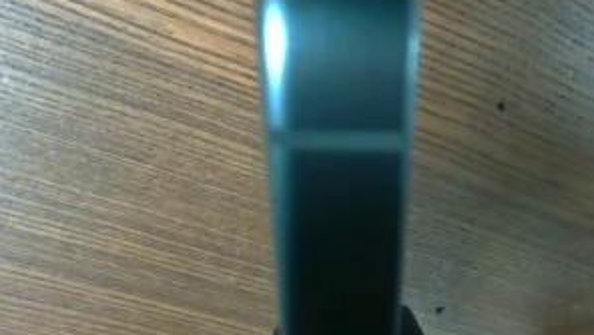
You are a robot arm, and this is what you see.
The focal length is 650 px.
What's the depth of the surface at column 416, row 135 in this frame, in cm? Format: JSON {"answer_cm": 18.2}
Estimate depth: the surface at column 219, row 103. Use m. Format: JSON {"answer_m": 0.179}
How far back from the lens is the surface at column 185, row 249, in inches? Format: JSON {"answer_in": 8.1}
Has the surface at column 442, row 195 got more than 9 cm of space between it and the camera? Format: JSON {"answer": true}
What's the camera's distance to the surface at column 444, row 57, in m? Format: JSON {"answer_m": 0.173}
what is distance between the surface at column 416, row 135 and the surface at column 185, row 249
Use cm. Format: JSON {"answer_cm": 7.9}
